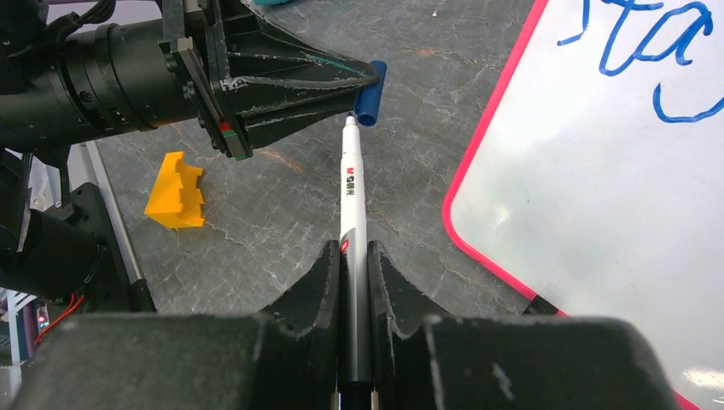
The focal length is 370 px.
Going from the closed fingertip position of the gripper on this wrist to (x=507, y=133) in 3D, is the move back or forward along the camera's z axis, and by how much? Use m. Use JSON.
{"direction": "forward", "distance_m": 0.055}

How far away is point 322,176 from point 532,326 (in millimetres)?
294

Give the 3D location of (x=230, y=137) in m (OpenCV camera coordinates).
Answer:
(-0.074, -0.039, 0.209)

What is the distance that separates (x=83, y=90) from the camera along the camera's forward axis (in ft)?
0.626

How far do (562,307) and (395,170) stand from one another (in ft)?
0.512

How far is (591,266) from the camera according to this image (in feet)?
0.616

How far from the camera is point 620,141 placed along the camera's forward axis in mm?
170

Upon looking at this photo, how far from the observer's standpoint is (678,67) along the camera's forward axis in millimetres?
151

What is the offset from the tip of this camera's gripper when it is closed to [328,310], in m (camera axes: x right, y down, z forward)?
(-0.006, 0.006, -0.068)

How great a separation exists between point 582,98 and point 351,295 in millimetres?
151

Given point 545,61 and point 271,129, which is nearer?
point 545,61

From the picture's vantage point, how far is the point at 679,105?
0.153 metres

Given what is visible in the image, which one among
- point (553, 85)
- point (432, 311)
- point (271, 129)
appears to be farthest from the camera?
point (271, 129)

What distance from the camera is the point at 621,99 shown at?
0.166 meters

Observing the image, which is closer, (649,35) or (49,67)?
(649,35)

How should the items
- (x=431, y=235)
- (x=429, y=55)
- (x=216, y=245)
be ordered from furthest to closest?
(x=429, y=55) → (x=216, y=245) → (x=431, y=235)

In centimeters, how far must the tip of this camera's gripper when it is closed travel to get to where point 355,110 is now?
8.9

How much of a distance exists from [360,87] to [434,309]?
152mm

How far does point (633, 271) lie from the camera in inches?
6.91

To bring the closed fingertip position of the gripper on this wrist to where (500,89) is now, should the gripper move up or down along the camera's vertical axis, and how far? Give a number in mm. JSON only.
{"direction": "up", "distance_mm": 82}

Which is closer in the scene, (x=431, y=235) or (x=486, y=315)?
(x=486, y=315)

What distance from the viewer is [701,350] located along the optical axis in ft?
0.538

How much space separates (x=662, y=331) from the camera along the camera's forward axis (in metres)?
0.172

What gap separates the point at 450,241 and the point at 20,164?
0.317 meters

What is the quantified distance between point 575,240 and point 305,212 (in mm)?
197

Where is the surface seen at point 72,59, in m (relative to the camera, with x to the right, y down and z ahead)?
(-0.148, -0.076, 0.188)

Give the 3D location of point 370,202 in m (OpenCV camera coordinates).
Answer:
(0.008, -0.004, 0.296)
